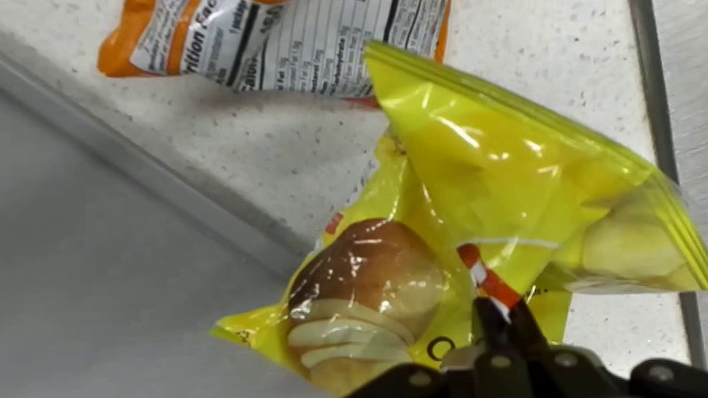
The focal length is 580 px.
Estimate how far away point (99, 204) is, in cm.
24.9
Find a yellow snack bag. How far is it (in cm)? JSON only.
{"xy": [511, 210], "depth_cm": 14.9}
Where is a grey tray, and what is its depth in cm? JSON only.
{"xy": [68, 267], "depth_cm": 26.5}
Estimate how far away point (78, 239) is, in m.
0.258
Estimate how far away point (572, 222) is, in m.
0.151
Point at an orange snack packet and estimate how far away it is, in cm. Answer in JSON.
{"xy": [258, 41], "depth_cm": 17.5}
